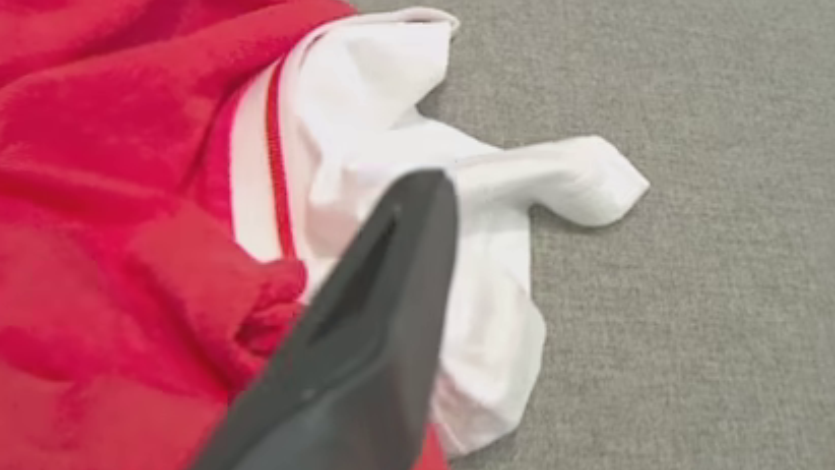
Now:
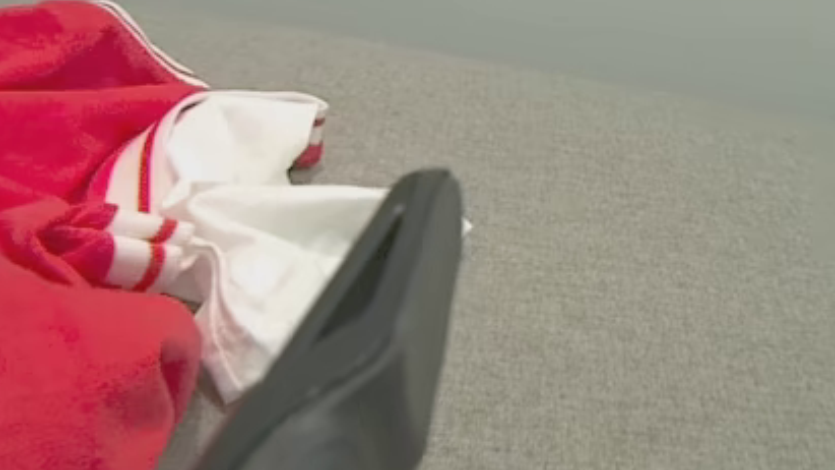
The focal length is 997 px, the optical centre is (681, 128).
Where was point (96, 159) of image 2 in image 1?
[207, 125]
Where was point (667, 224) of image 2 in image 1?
[827, 138]
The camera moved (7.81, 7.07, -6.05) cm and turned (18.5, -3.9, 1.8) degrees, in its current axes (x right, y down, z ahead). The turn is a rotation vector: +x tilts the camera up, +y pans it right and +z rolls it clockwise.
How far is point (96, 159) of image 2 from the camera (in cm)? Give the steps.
Match in image 1: (207, 125)
Lens distortion: small
Corrected for the turn = (207, 125) rotated by (-18.5, 3.9, -1.8) degrees = (270, 468)
Shift in y = 468 - 159 = 309 px
Pixels from centre = 468 - 128 = 340 px
Depth = (focal length * move down - pixels from centre * move ahead) / shift = (997 * 7.07 - 340 * (-6.05)) / 309 = (7048.79 - (-2057)) / 309 = 9105.79 / 309 = 29.5 cm
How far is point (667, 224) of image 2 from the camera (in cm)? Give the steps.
Match in image 1: (827, 138)
Lens distortion: small
Corrected for the turn = (827, 138) rotated by (-18.5, 3.9, -1.8) degrees = (914, 469)
Shift in x = 914 - 667 = 247 px
Pixels from centre = 914 - 681 = 233 px
Depth = (focal length * move right - pixels from centre * move ahead) / shift = (997 * 7.81 - 233 * (-6.05)) / 247 = (7786.57 - (-1409.65)) / 247 = 9196.22 / 247 = 37.2 cm
